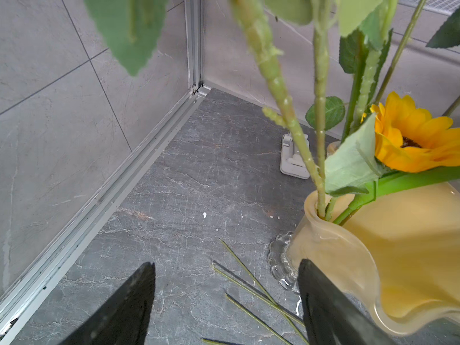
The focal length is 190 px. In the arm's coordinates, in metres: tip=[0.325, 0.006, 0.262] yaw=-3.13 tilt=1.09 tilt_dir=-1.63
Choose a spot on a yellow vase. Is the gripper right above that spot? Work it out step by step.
Yellow vase: pixel (417, 253)
Going straight down, the gripper lands at: (205, 299)
Error right in the picture ≈ 0.182 m
Error up in the picture ≈ 0.025 m
Picture right, in the arm's axes = (cos(yaw), sin(yaw)) = (cos(-3.13), sin(-3.13)) = (-1.000, -0.012)
Picture up, in the arm's axes = (-sin(yaw), cos(yaw)) = (0.012, -1.000)
Move = error right × picture right + error up × picture up = 0.182 × (-1.000, -0.012) + 0.025 × (0.012, -1.000) = (-0.182, -0.027) m
New position = tip + move = (0.325, 0.006) + (-0.182, -0.027) = (0.143, -0.021) m
Distance to move = √((-0.182)² + (-0.027)²) = 0.184 m
Lined up (within 0.02 m)? 0.184 ≥ 0.02, so no
